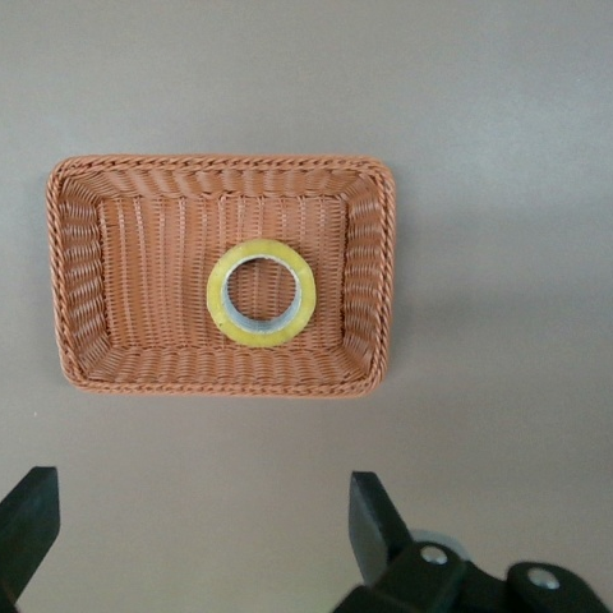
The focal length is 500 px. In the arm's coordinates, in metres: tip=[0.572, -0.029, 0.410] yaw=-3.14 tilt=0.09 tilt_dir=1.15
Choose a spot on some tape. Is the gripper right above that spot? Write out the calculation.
Tape: at (253, 332)
Spot straight below the gripper: (240, 307)
Error right in the image ≈ 0.015 m
Error up in the image ≈ -0.019 m
Image right, in the arm's axes = (cos(yaw), sin(yaw)) = (cos(-3.14), sin(-3.14)) = (-1.000, -0.002)
Image up, in the arm's axes = (-sin(yaw), cos(yaw)) = (0.002, -1.000)
Move = error right * image right + error up * image up = 0.015 * (-1.000, -0.002) + (-0.019) * (0.002, -1.000) = (-0.015, 0.019) m
Goal = tip + move = (0.572, -0.029) + (-0.015, 0.019) = (0.557, -0.010) m
Distance to move = sqrt((-0.015)^2 + 0.019^2) = 0.024 m
Lined up (within 0.02 m)? 0.024 >= 0.02, so no
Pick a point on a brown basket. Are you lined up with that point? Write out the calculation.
Brown basket: at (139, 226)
Spot straight below the gripper: (240, 307)
Error right in the image ≈ -0.109 m
Error up in the image ≈ 0.092 m
Image right, in the arm's axes = (cos(yaw), sin(yaw)) = (cos(-3.14), sin(-3.14)) = (-1.000, -0.002)
Image up, in the arm's axes = (-sin(yaw), cos(yaw)) = (0.002, -1.000)
Move = error right * image right + error up * image up = -0.109 * (-1.000, -0.002) + 0.092 * (0.002, -1.000) = (0.109, -0.092) m
Goal = tip + move = (0.572, -0.029) + (0.109, -0.092) = (0.681, -0.121) m
Distance to move = sqrt(0.109^2 + (-0.092)^2) = 0.143 m
Lined up (within 0.02 m)? 0.143 >= 0.02, so no
